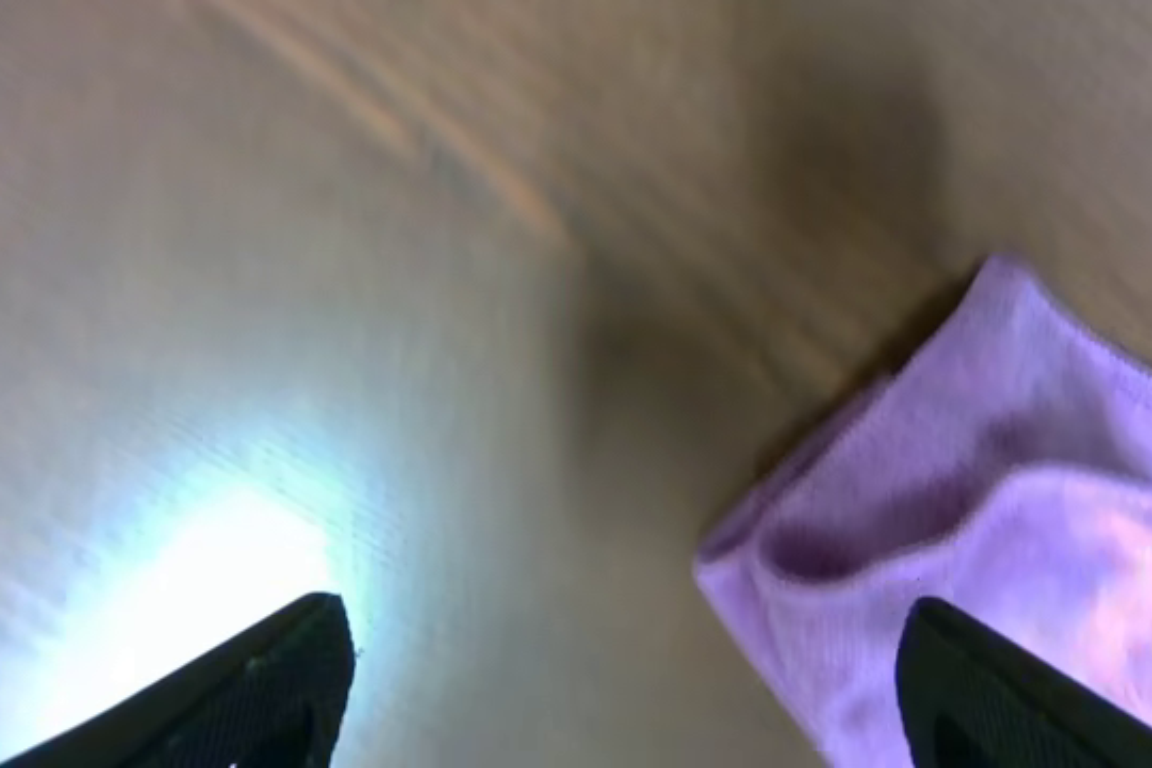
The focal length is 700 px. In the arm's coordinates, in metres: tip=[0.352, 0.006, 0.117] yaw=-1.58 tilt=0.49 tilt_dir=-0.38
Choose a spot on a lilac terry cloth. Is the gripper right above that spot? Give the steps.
Lilac terry cloth: pixel (1012, 489)
Where the gripper would land: (535, 491)
Offset right in the image ≈ 0.129 m
Offset up in the image ≈ 0.006 m
Image right, in the arm's axes = (cos(yaw), sin(yaw)) = (cos(-1.58), sin(-1.58)) = (-0.009, -1.000)
Image up, in the arm's axes = (-sin(yaw), cos(yaw)) = (1.000, -0.009)
Move = offset right · image right + offset up · image up = 0.129 · (-0.009, -1.000) + 0.006 · (1.000, -0.009) = (0.005, -0.129) m
Target = tip + move = (0.352, 0.006) + (0.005, -0.129) = (0.357, -0.123) m
Length of the move = √(0.005² + (-0.129)²) = 0.129 m
Lined up (within 0.02 m)? 0.129 ≥ 0.02, so no
